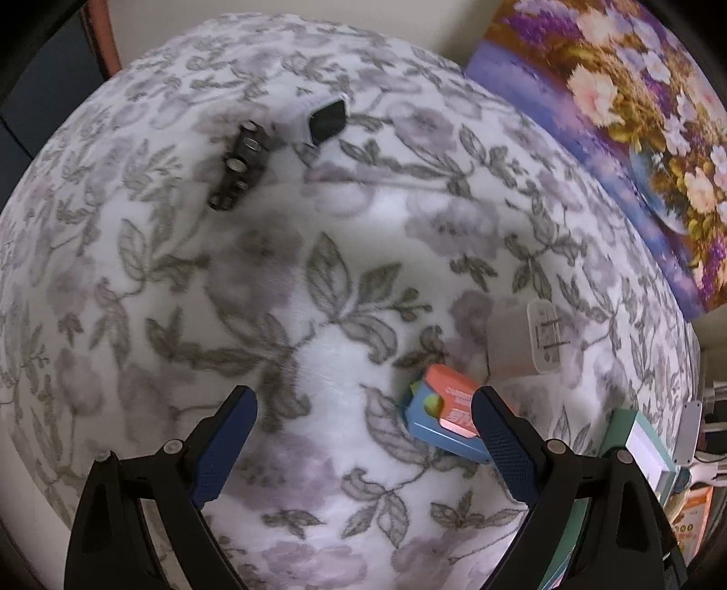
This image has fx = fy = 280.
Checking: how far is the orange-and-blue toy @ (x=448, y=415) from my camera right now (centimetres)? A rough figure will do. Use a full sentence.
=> The distance from the camera to the orange-and-blue toy @ (x=448, y=415) is 13 cm.
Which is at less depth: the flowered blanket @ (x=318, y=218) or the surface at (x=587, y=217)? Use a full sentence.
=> Looking at the flowered blanket @ (x=318, y=218) and the surface at (x=587, y=217), what sits nearer the lens is the flowered blanket @ (x=318, y=218).
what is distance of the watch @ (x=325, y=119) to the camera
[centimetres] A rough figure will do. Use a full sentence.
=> In this image, the depth of the watch @ (x=325, y=119) is roughly 16 cm.
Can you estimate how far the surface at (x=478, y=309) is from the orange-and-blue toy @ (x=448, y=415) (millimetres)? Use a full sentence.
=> The distance separating the orange-and-blue toy @ (x=448, y=415) and the surface at (x=478, y=309) is roughly 73 mm.
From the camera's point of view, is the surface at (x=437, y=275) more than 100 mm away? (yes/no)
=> Yes.
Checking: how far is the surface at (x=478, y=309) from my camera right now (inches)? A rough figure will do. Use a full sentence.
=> Looking through the camera, the surface at (x=478, y=309) is about 7 in away.
